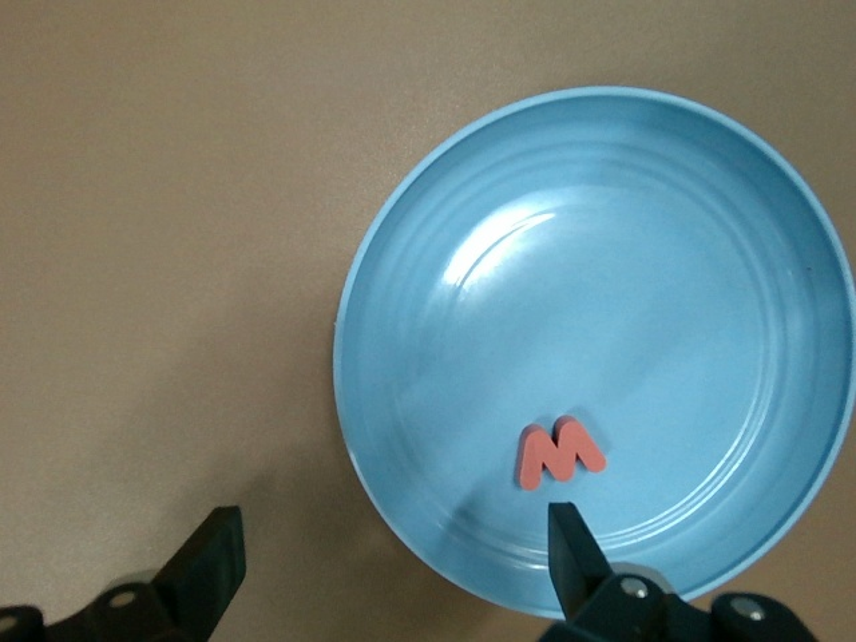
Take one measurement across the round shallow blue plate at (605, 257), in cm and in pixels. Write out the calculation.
True size ≈ 18.4 cm
Edges: (560, 91), (624, 560)
Size in the image = sqrt((624 - 560)^2 + (560 - 91)^2) = 473 px
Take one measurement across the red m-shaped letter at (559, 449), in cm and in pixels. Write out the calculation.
True size ≈ 3.1 cm
Edges: (518, 460), (593, 440)
Size in the image = sqrt((593 - 518)^2 + (460 - 440)^2) = 78 px
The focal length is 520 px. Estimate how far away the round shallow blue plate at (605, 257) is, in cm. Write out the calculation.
Distance = focal length * true size / size in the image = 520 * 18.4 / 473 = 20.2 cm
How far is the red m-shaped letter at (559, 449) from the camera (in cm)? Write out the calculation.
Distance = focal length * true size / size in the image = 520 * 3.1 / 78 = 20.7 cm
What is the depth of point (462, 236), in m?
0.20
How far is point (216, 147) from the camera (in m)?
0.20
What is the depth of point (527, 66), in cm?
20.4
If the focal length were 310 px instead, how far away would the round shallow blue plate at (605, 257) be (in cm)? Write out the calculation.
Distance = focal length * true size / size in the image = 310 * 18.4 / 473 = 12.1 cm
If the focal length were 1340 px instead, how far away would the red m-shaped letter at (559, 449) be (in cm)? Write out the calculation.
Distance = focal length * true size / size in the image = 1340 * 3.1 / 78 = 53.3 cm
